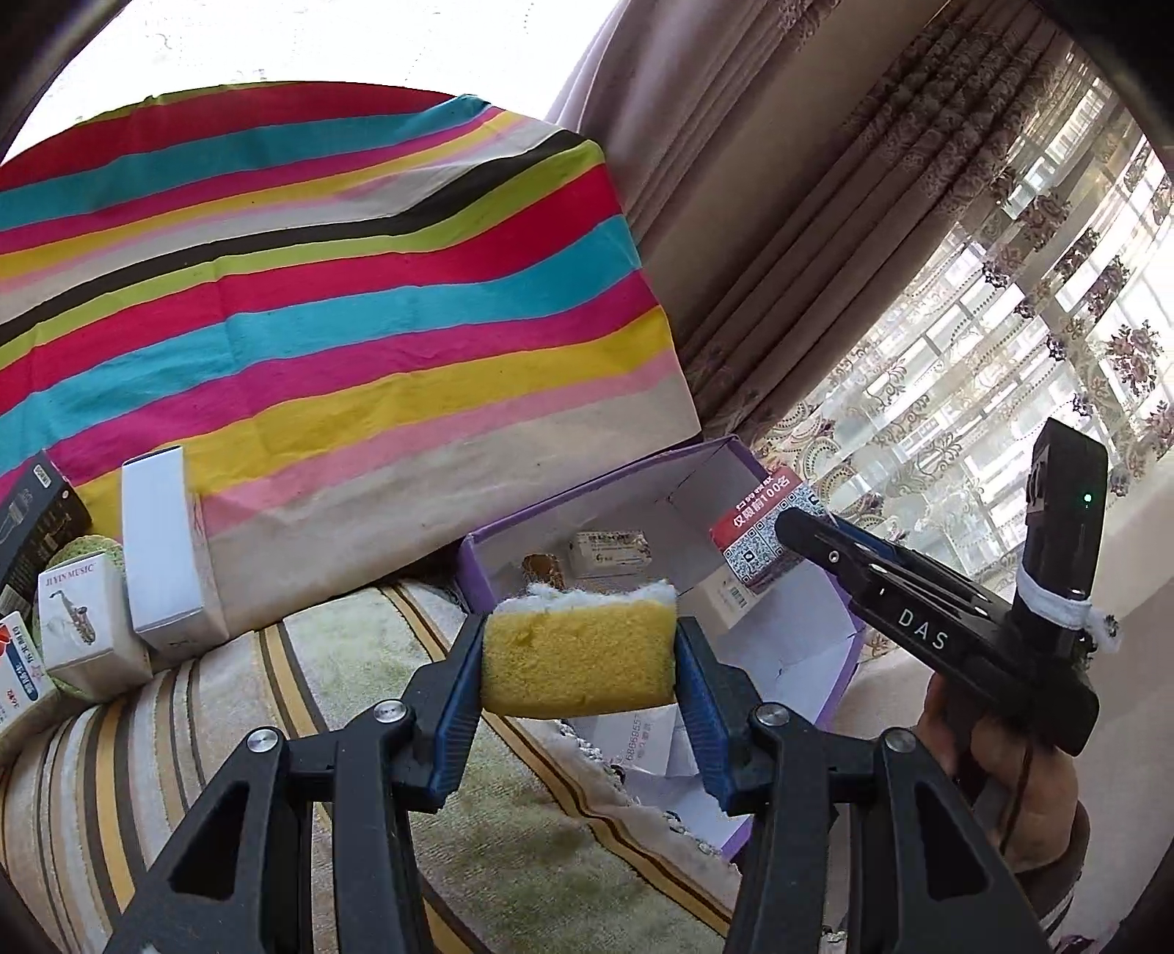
Roughly how long would you say the yellow sponge at pixel <560, 654> is?
Options: 8.3 inches | 3.8 inches | 1.8 inches
Answer:
1.8 inches
